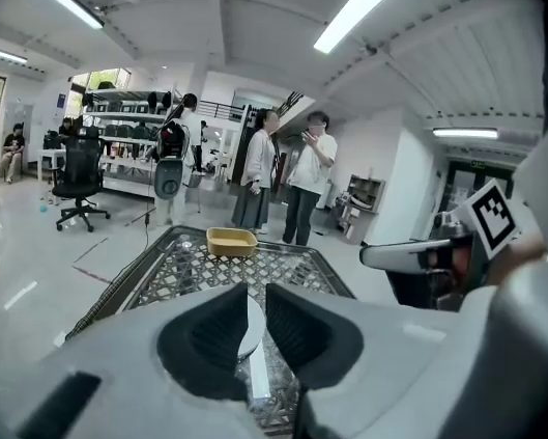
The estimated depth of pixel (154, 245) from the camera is 39.5 cm.
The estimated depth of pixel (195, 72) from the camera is 184.5 cm.
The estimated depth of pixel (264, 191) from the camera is 173.7 cm.
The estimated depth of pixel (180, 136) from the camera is 124.0 cm.
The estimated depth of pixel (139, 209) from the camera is 180.4 cm.
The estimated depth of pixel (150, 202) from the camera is 210.9 cm.
